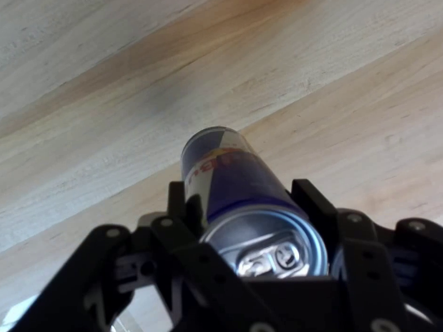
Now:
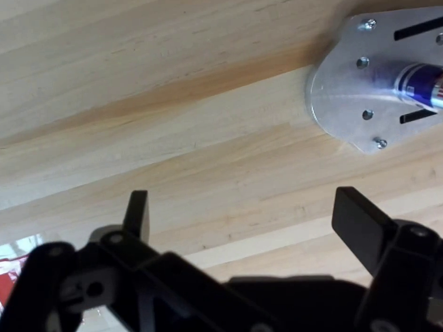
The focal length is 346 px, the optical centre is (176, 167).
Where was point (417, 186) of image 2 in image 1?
out of view
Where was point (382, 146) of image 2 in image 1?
out of view
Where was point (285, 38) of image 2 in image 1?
out of view
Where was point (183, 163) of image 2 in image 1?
[291, 121]
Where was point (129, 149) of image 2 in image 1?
[194, 113]
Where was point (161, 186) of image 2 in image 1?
hidden
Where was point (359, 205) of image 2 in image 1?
on the gripper
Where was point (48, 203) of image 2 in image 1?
[74, 229]
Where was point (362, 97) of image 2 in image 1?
out of view
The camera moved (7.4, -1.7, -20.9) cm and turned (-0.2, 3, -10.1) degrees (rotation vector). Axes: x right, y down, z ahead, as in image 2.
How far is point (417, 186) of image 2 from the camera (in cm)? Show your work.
Same point in image 1: out of view, so can't triangulate
Estimated depth ≈ 51.8 cm
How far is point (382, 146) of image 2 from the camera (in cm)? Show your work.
Same point in image 1: out of view, so can't triangulate
Estimated depth ≈ 47.7 cm
